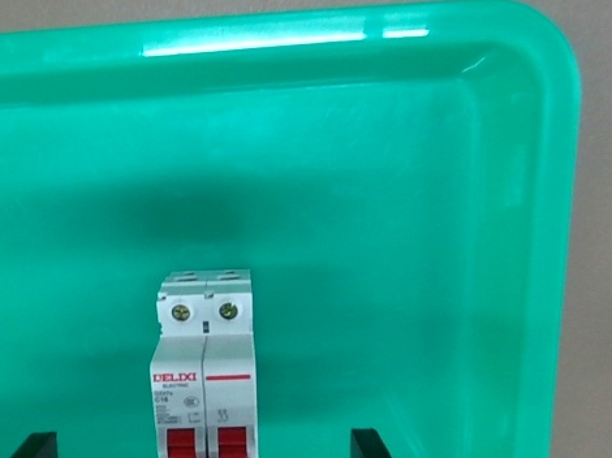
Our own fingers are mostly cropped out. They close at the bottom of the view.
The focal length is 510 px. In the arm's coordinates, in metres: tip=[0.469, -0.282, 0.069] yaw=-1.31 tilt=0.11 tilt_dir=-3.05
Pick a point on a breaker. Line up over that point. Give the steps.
Breaker: pixel (203, 377)
Going straight down, the gripper lands at: (207, 418)
Error right in the image ≈ -0.001 m
Error up in the image ≈ 0.015 m
Image right, in the arm's axes = (cos(yaw), sin(yaw)) = (cos(-1.31), sin(-1.31)) = (0.258, -0.966)
Image up, in the arm's axes = (-sin(yaw), cos(yaw)) = (0.966, 0.258)
Move = error right × image right + error up × image up = -0.001 × (0.258, -0.966) + 0.015 × (0.966, 0.258) = (0.014, 0.005) m
Target = tip + move = (0.469, -0.282) + (0.014, 0.005) = (0.483, -0.277) m
Length of the move = √(0.014² + 0.005²) = 0.015 m
Lined up before moving (within 0.02 m)? 0.015 < 0.02, so yes
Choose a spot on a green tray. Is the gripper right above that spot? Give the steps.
Green tray: pixel (371, 158)
Going straight down, the gripper lands at: (207, 418)
Error right in the image ≈ 0.069 m
Error up in the image ≈ 0.087 m
Image right, in the arm's axes = (cos(yaw), sin(yaw)) = (cos(-1.31), sin(-1.31)) = (0.258, -0.966)
Image up, in the arm's axes = (-sin(yaw), cos(yaw)) = (0.966, 0.258)
Move = error right × image right + error up × image up = 0.069 × (0.258, -0.966) + 0.087 × (0.966, 0.258) = (0.102, -0.044) m
Target = tip + move = (0.469, -0.282) + (0.102, -0.044) = (0.571, -0.326) m
Length of the move = √(0.102² + (-0.044)²) = 0.111 m
Lined up (within 0.02 m)? 0.111 ≥ 0.02, so no
